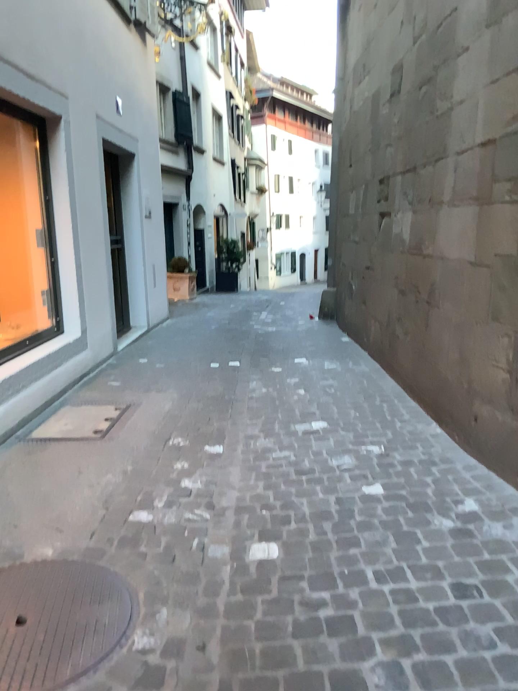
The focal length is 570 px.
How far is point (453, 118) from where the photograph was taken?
3252mm

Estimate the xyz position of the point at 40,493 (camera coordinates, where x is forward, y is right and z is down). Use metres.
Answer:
(2.72, -1.04, 0.74)

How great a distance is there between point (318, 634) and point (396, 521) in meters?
0.74

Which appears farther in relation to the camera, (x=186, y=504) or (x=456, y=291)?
(x=456, y=291)

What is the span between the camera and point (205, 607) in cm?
189

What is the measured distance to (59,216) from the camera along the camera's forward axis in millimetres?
4523

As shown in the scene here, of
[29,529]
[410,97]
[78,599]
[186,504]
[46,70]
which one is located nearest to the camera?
[78,599]

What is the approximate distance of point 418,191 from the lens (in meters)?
3.95

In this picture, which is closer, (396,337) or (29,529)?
(29,529)

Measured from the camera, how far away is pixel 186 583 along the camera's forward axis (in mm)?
2023

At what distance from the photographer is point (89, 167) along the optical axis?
4816 millimetres

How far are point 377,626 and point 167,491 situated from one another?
4.18ft

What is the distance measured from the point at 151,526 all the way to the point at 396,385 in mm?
2538

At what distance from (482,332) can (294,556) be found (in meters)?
1.47

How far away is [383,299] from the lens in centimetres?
489

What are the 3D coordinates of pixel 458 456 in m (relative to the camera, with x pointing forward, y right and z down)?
(2.98, 1.05, 0.62)

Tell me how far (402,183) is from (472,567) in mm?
3153

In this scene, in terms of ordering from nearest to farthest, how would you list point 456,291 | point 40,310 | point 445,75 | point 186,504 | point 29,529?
point 29,529 < point 186,504 < point 456,291 < point 445,75 < point 40,310

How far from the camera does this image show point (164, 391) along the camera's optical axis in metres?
4.42

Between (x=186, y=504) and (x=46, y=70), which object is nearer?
(x=186, y=504)

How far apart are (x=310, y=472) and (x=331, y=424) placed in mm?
781

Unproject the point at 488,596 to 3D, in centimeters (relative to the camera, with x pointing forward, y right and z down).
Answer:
(186, 75, 84)

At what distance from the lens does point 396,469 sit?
2852 millimetres
